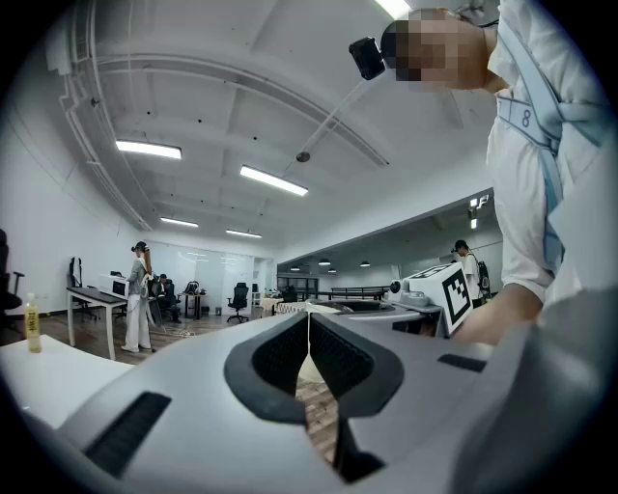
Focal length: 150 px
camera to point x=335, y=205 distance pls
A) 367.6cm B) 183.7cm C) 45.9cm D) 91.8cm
A

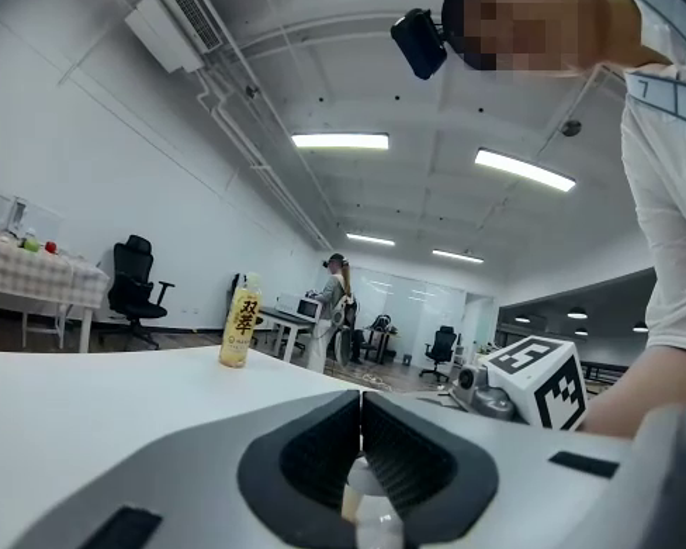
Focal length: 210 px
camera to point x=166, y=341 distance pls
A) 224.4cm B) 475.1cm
A

